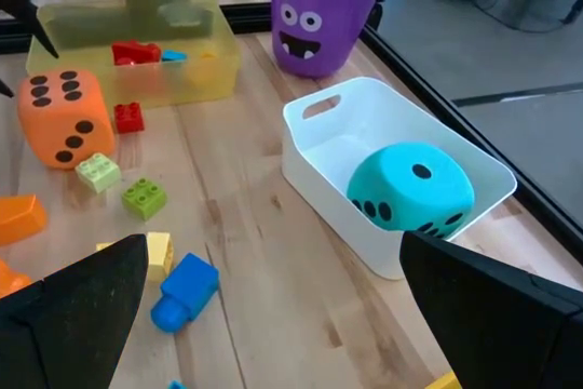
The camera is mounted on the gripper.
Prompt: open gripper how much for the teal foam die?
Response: 9.4 cm

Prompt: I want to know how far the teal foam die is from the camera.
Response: 28.6 cm

